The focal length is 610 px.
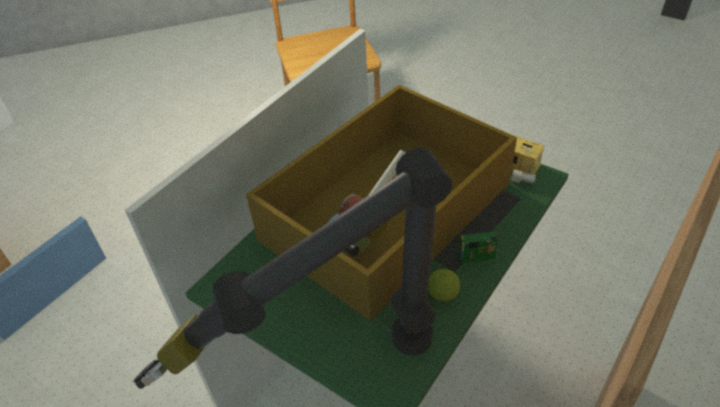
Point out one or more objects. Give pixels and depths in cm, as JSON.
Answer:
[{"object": "battery", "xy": [523, 177], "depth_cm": 169.8}, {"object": "box", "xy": [478, 246], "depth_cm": 148.8}]

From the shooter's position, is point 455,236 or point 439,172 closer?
point 439,172

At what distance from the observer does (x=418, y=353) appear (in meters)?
1.34

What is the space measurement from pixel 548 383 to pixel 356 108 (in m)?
1.18

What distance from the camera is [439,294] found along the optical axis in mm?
1409

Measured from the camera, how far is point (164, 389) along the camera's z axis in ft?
7.23

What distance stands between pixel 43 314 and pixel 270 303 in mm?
1482

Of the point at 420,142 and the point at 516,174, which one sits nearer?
the point at 516,174

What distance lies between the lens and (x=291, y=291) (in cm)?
148.9

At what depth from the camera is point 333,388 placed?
4.295 feet

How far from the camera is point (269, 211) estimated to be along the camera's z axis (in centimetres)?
145.8

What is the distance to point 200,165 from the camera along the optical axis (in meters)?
1.48

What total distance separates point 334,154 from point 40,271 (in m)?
1.45

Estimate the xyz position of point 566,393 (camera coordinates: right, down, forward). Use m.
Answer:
(0.723, 0.665, 2.129)

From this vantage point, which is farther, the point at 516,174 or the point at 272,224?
the point at 516,174

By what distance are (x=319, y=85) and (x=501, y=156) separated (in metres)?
0.57

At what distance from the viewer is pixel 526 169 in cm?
172.2

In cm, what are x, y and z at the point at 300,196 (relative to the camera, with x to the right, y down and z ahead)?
(-16.2, -2.0, 165.2)
